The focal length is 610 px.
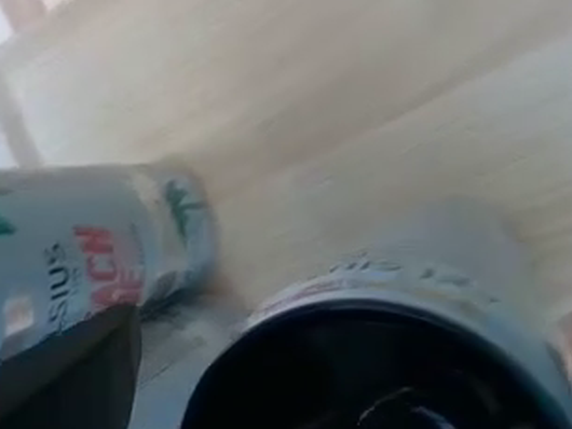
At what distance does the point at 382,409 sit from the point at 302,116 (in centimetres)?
17.2

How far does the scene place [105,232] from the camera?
0.582 feet

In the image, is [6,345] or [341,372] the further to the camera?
[6,345]

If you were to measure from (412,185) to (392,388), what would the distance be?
15.7 centimetres

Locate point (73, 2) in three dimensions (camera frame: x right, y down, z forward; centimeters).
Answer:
(-9.0, -9.0, 26.1)

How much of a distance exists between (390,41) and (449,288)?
0.159 m

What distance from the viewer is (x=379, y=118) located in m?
0.224

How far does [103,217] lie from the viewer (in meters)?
0.179

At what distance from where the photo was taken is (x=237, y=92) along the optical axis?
0.241m

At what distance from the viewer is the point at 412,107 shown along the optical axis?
0.220m

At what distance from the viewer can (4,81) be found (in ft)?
0.905

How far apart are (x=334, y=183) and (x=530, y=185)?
0.071 metres

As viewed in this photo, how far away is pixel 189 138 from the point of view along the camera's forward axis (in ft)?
0.819

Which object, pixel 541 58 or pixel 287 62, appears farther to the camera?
pixel 287 62

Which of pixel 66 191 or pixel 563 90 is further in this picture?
pixel 563 90

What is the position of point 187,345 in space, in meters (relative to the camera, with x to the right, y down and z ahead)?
(-0.033, 0.044, 0.201)

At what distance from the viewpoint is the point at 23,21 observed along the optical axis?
1.435 feet

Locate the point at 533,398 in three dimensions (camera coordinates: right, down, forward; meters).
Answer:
(0.028, 0.021, 0.067)

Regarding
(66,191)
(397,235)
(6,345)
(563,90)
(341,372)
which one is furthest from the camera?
(397,235)

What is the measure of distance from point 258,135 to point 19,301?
12.2 cm

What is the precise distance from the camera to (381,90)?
8.78 inches

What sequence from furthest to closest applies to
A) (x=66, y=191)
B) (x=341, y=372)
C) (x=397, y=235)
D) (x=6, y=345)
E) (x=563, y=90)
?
(x=397, y=235) → (x=563, y=90) → (x=66, y=191) → (x=6, y=345) → (x=341, y=372)

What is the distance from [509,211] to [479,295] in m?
0.143
